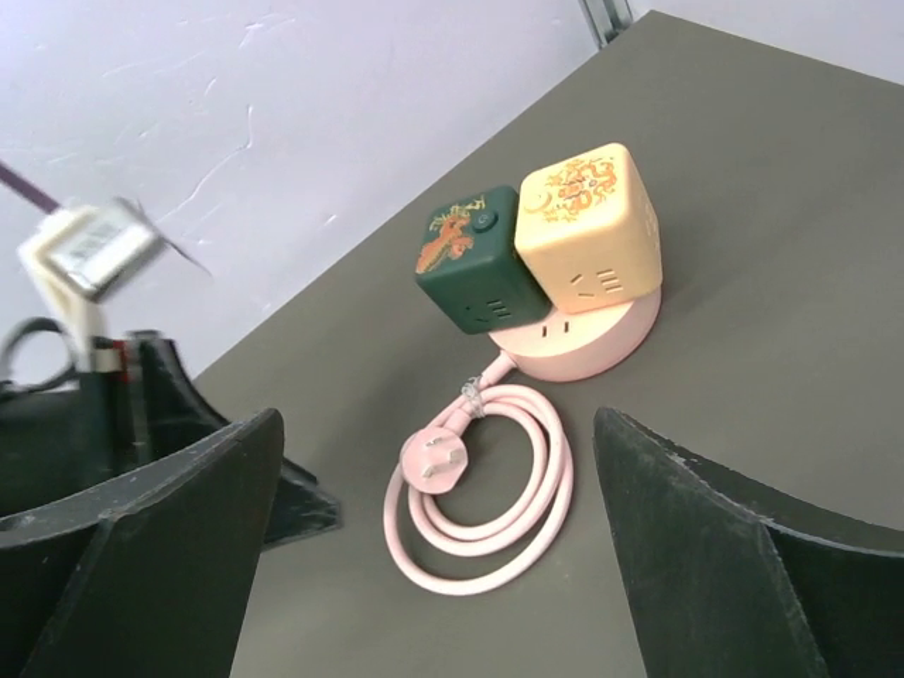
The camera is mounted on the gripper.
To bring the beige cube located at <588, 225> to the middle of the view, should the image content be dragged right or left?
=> left
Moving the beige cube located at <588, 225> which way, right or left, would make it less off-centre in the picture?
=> left
